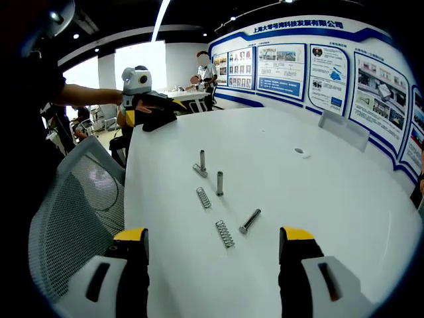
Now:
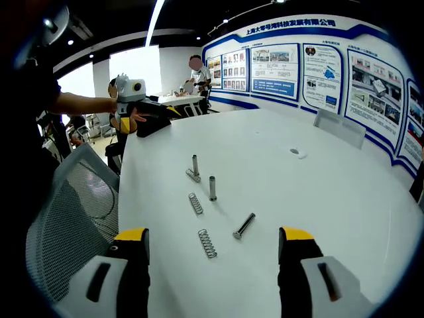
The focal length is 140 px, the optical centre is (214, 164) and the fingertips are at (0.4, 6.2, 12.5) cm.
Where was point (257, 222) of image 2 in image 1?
[262, 217]
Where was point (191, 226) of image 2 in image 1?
[198, 220]
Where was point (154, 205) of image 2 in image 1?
[160, 198]
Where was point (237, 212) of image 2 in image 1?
[243, 208]
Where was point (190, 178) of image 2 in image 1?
[197, 173]
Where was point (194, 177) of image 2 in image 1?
[201, 172]
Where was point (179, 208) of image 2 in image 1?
[185, 202]
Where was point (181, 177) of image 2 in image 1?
[188, 172]
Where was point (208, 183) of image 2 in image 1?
[215, 178]
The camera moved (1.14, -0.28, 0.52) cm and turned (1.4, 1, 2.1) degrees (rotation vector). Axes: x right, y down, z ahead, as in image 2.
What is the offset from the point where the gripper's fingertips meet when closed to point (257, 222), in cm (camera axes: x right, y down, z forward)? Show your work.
Match in image 1: (262, 217)
Lens distortion: small
Corrected for the turn = (262, 217) rotated by (-1.4, -1, -2.1) degrees = (262, 219)
Shift in x = 262 − 257 = 5 px, too small to triangulate
Depth by eye ≈ 24.1 cm
Right of the camera ≈ 8.1 cm
Down from the camera ≈ 11.1 cm
From the fingertips = (right, down, depth) − fingertips = (8.1, 11.1, 24.1) − (0.4, 6.2, 12.5) = (7.7, 4.9, 11.6) cm
Would the fingertips close on that exact spot? no
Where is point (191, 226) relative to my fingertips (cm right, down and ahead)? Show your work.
Match in image 1: (198, 220)
Lens distortion: small
Corrected for the turn = (198, 220) rotated by (-1.4, -1, -2.1) degrees = (197, 225)
Shift in x = 197 − 191 = 6 px, too small to triangulate
Depth by eye ≈ 23.9 cm
Right of the camera ≈ -4.3 cm
Down from the camera ≈ 11.5 cm
From the fingertips = (right, down, depth) − fingertips = (-4.3, 11.5, 23.9) − (0.4, 6.2, 12.5) = (-4.7, 5.3, 11.4) cm
Would the fingertips close on that exact spot? no
